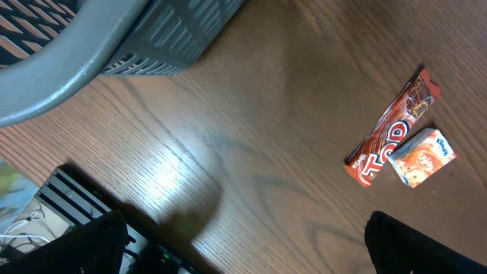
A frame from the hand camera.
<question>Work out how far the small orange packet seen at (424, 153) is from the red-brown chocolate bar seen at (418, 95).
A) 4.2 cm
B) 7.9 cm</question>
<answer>B) 7.9 cm</answer>
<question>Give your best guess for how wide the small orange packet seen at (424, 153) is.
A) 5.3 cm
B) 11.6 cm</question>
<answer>A) 5.3 cm</answer>
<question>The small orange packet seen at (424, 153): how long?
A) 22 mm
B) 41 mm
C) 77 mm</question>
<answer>C) 77 mm</answer>
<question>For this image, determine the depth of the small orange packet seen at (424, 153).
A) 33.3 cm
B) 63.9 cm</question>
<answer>A) 33.3 cm</answer>
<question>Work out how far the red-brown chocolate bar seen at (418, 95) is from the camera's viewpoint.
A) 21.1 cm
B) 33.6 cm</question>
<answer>B) 33.6 cm</answer>
